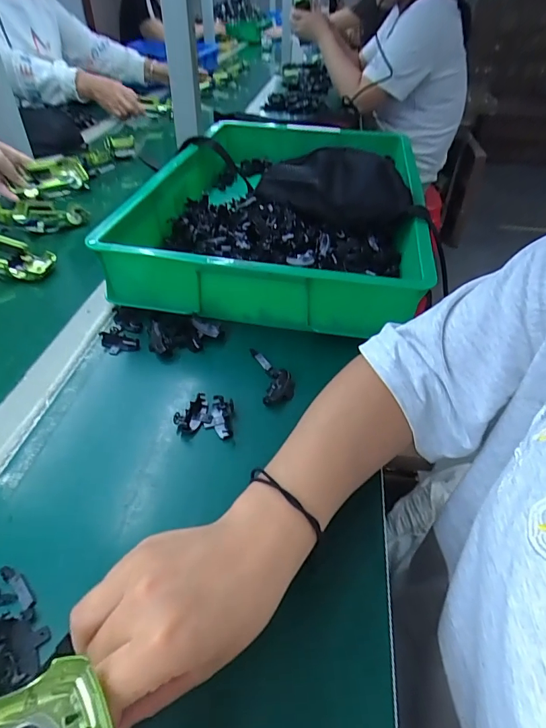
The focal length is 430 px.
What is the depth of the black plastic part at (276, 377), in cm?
42.3
